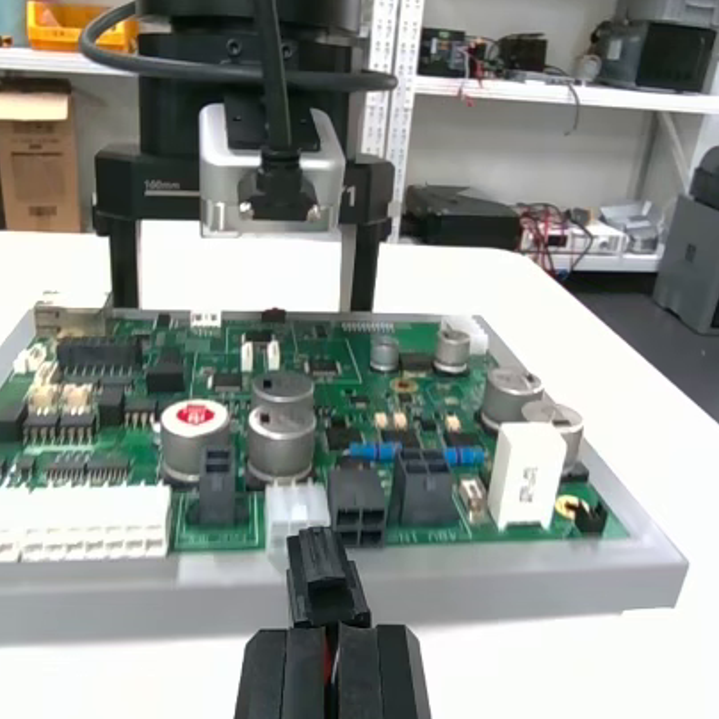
Input: Estimate the distance from the camera to the black header at column 356, row 499.
Options: 97 millimetres | 164 millimetres | 280 millimetres
Output: 164 millimetres
Input: So how long's the black header at column 356, row 499? Give it in mm.
Output: 20 millimetres.
Input: width of the black header at column 356, row 499?
Options: 26 millimetres | 13 millimetres
Output: 13 millimetres
